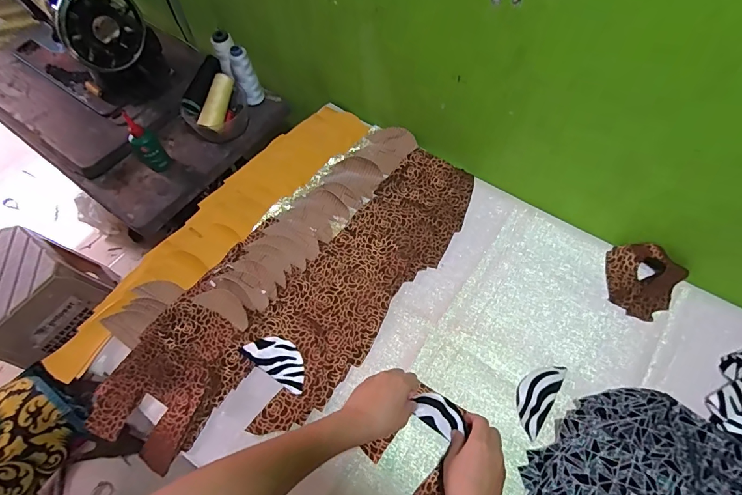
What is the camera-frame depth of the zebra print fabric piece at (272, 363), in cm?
55.4
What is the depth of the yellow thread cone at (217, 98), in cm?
73.8
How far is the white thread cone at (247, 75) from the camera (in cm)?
77.0
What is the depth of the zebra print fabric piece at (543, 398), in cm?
51.4
